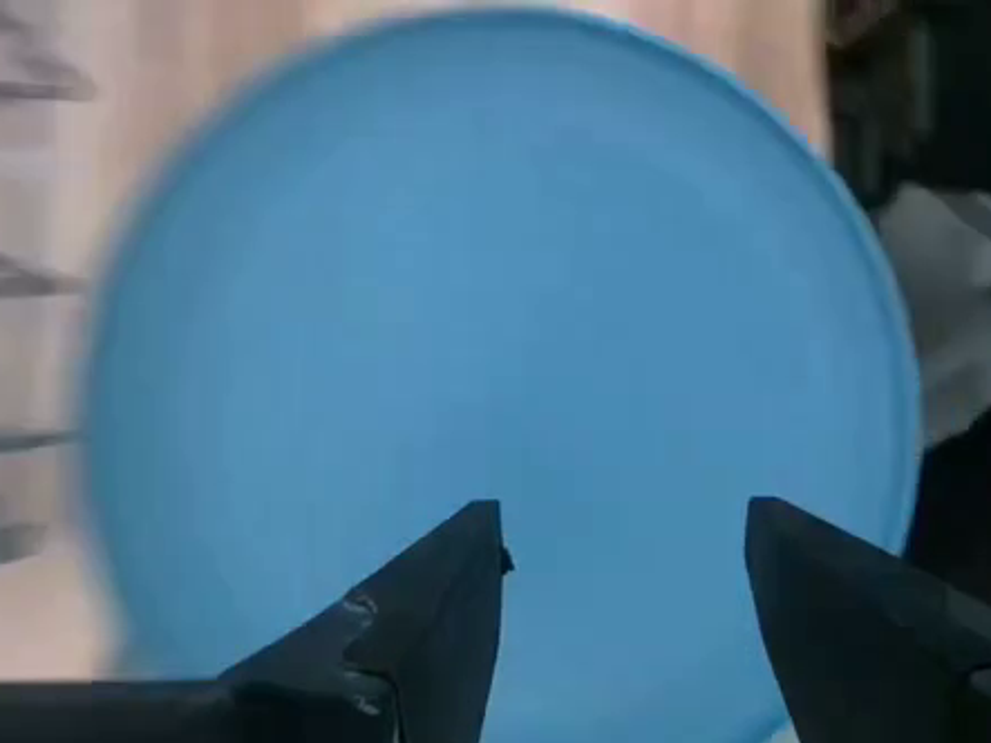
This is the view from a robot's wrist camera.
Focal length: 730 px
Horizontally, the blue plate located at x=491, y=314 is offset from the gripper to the left.
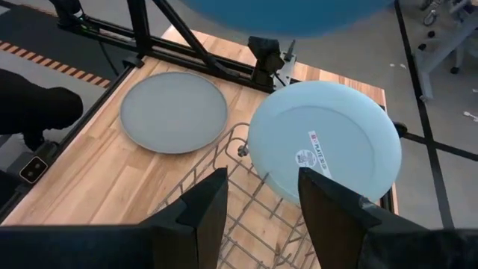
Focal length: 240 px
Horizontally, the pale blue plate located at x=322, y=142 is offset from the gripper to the right.
